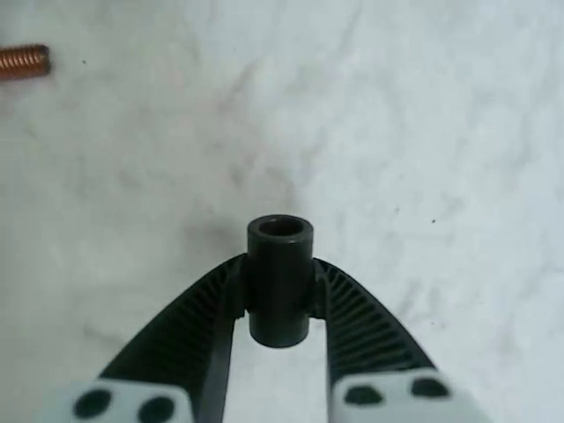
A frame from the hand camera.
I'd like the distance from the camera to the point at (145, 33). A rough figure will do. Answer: 14 centimetres
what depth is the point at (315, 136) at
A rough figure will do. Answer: 15 centimetres
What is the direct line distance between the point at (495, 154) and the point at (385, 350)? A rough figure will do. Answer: 10 centimetres
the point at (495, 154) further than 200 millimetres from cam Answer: no
